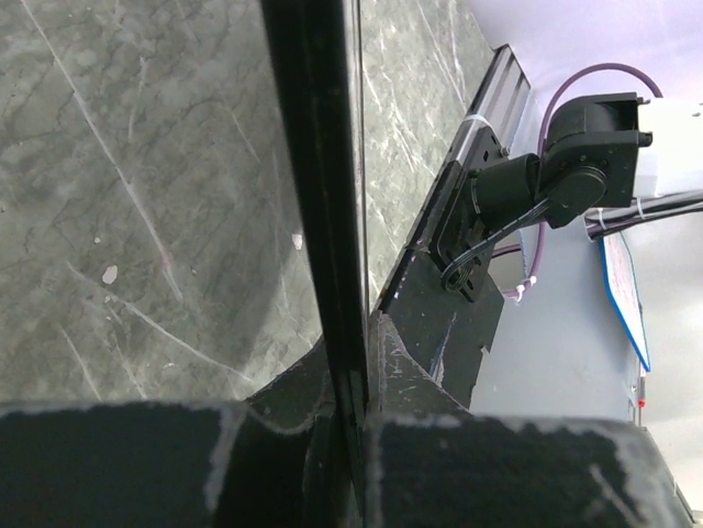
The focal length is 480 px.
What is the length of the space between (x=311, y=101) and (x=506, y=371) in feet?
1.403

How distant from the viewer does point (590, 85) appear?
600 millimetres

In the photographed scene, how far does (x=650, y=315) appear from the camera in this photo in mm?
1007

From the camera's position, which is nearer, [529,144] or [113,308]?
[113,308]

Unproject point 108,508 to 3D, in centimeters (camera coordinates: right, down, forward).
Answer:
(-1.5, 1.5, 3.1)

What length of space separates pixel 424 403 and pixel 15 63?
217 mm

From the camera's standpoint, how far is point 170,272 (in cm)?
22.7

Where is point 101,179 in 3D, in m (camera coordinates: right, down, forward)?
(-0.108, -0.036, 0.214)

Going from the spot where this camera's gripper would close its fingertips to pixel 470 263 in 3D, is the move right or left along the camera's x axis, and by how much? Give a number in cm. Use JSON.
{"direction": "right", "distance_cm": 9.6}

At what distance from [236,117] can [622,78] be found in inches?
20.96

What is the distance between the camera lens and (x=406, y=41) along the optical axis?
0.427m

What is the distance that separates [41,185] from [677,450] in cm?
162.2

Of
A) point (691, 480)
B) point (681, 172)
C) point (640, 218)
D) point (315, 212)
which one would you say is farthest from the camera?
point (691, 480)

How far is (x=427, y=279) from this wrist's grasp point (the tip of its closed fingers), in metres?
0.226

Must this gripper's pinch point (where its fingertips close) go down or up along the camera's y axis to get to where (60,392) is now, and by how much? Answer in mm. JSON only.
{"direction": "down", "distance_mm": 30}

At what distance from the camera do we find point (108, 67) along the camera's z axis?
0.226 m

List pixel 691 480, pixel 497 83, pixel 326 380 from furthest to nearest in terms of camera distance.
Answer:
pixel 691 480, pixel 497 83, pixel 326 380

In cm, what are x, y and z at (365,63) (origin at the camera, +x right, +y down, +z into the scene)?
(1.2, -15.7, 37.3)

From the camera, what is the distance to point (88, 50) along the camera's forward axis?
22.2 cm

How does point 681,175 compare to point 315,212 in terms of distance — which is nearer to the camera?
point 315,212

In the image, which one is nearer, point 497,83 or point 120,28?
point 120,28

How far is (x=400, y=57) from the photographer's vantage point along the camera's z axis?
16.25 inches

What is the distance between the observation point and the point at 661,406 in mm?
1189

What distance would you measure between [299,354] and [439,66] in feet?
1.100

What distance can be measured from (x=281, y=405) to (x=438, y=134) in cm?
39.6

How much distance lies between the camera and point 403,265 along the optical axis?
355 mm

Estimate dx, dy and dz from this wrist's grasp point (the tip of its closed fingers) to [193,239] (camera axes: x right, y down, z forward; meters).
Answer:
(-0.082, -0.030, 0.090)
